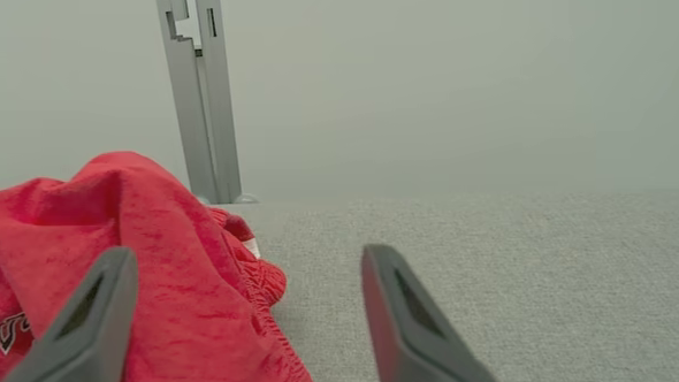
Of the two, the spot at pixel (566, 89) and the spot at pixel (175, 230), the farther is the spot at pixel (566, 89).
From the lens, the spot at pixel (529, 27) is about 0.723 m away.
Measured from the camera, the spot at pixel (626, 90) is 0.757 m away.
